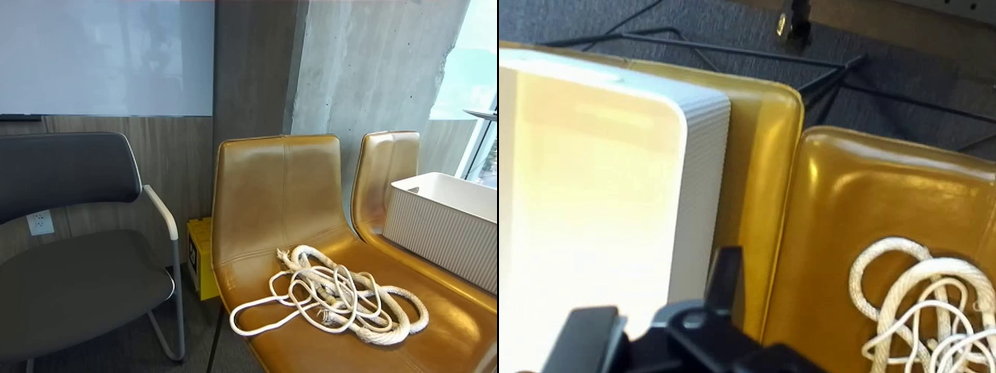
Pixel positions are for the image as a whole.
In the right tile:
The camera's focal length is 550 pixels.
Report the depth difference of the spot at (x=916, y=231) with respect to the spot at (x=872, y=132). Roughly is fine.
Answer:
About -66 cm
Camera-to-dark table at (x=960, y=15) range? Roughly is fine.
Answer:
About 53 cm
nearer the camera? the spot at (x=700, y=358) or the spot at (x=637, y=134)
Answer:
The spot at (x=700, y=358)
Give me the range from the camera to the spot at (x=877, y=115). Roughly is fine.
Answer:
About 125 cm
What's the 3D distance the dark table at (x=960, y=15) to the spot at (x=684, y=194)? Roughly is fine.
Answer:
About 32 cm
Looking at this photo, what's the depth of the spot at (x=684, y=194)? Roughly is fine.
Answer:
About 50 cm
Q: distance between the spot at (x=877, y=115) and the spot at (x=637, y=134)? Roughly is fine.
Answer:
About 74 cm
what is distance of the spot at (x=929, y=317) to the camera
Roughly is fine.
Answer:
About 62 cm
